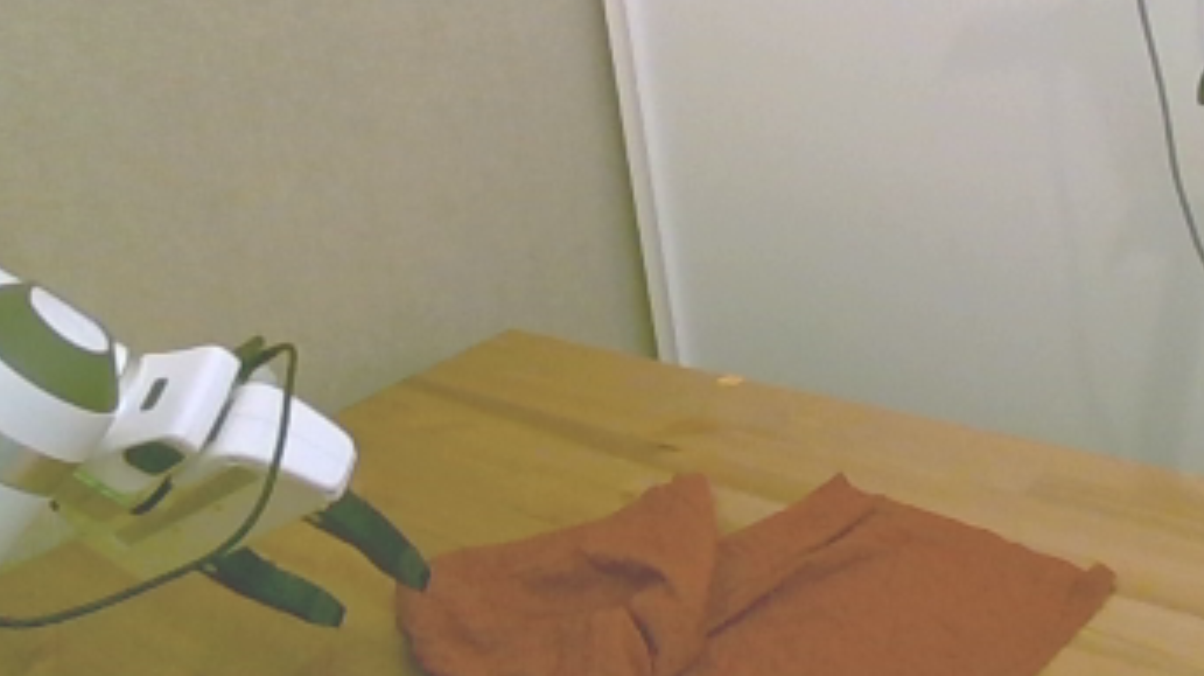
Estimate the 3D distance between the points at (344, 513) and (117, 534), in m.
0.145
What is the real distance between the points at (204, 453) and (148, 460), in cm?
3.0
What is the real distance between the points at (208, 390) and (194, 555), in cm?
14.7
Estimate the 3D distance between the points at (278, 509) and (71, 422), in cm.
15.7
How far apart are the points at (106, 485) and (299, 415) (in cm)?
10.4
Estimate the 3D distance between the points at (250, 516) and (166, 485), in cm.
5.0
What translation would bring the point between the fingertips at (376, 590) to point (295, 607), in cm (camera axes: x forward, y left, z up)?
0.5, 5.2, -1.2
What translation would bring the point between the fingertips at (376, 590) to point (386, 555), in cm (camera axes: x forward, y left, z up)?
-4.6, -1.8, 3.4
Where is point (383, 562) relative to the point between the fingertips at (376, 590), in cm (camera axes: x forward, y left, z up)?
-4.9, -1.6, 3.1
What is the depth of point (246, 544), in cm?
85.6
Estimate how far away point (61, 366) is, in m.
0.638
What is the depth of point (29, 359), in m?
0.631
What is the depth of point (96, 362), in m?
0.654
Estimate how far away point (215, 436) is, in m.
0.733
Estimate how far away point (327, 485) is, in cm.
75.4
